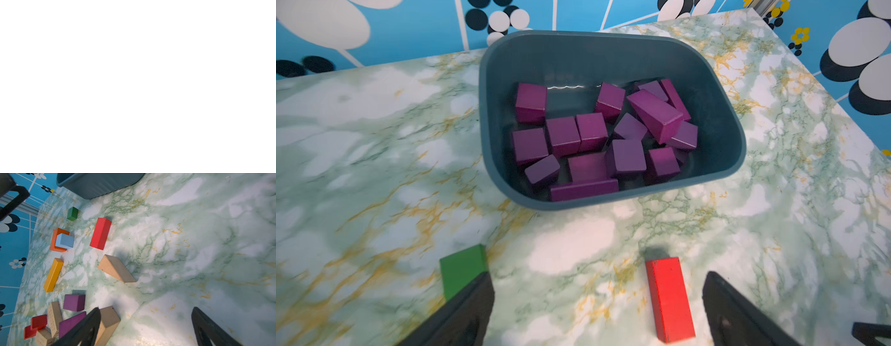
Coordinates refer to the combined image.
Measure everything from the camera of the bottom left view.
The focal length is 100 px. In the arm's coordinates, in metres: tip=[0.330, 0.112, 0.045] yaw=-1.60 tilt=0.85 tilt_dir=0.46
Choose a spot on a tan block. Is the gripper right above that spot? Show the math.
Tan block: pixel (110, 321)
Where the gripper would land: (157, 305)
Error right in the picture: about -0.065 m
Error up in the picture: about -0.022 m
Picture right, in the arm's axes = (cos(yaw), sin(yaw)) = (cos(-1.60), sin(-1.60)) = (-0.029, -1.000)
Picture up, in the arm's axes = (-sin(yaw), cos(yaw)) = (1.000, -0.029)
Move = error right * picture right + error up * picture up = -0.065 * (-0.029, -1.000) + (-0.022) * (1.000, -0.029) = (-0.020, 0.066) m
Target = tip + move = (0.330, 0.112) + (-0.020, 0.066) = (0.310, 0.178) m
Length of the move = sqrt((-0.020)^2 + 0.066^2) = 0.069 m
Lined up (within 0.02 m)? 0.069 >= 0.02, so no
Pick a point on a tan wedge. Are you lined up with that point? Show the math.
Tan wedge: pixel (115, 268)
Where the gripper would land: (157, 305)
Error right in the picture: about -0.050 m
Error up in the picture: about 0.045 m
Picture right, in the arm's axes = (cos(yaw), sin(yaw)) = (cos(-1.60), sin(-1.60)) = (-0.029, -1.000)
Picture up, in the arm's axes = (-sin(yaw), cos(yaw)) = (1.000, -0.029)
Move = error right * picture right + error up * picture up = -0.050 * (-0.029, -1.000) + 0.045 * (1.000, -0.029) = (0.046, 0.049) m
Target = tip + move = (0.330, 0.112) + (0.046, 0.049) = (0.376, 0.161) m
Length of the move = sqrt(0.046^2 + 0.049^2) = 0.067 m
Lined up (within 0.02 m)? 0.067 >= 0.02, so no
